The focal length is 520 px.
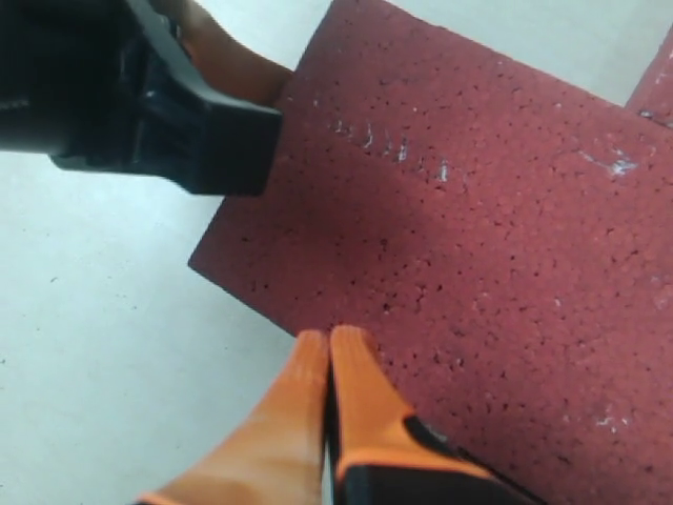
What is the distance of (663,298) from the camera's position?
0.509ft

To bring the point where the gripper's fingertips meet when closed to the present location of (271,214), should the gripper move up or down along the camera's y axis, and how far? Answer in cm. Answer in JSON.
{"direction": "up", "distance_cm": 3.7}

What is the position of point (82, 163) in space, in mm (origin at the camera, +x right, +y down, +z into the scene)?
(-65, -17, 135)

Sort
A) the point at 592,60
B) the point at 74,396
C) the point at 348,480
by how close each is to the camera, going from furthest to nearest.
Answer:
the point at 74,396
the point at 592,60
the point at 348,480

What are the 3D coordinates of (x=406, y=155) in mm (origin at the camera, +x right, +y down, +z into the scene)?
(24, -25, 176)

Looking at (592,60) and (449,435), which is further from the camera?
(592,60)

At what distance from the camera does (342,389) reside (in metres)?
0.089

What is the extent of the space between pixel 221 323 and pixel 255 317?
1.6 centimetres

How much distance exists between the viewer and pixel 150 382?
242 millimetres

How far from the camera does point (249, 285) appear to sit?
18.3 cm

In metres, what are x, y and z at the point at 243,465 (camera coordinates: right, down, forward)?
(-0.012, 0.030, 0.066)

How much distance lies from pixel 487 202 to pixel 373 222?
37mm

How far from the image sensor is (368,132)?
7.06 inches

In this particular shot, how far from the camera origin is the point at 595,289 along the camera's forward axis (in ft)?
0.523

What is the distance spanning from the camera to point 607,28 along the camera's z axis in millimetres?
212

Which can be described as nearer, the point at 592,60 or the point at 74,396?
the point at 592,60

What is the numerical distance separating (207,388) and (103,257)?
82 mm

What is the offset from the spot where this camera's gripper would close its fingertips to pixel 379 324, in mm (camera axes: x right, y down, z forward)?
(15, 0, 51)

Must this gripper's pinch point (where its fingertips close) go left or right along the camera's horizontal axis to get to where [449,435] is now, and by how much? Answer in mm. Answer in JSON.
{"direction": "right", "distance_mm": 37}

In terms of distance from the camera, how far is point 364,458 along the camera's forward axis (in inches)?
2.71

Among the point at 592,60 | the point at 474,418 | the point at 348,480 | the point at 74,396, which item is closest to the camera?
the point at 348,480

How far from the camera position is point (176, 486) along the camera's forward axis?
6.1 cm

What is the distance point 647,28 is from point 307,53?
138mm

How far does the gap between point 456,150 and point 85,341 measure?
7.72 inches

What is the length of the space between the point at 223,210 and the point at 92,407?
0.132 metres

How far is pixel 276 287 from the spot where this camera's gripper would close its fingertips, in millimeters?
64

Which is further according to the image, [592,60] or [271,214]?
[592,60]
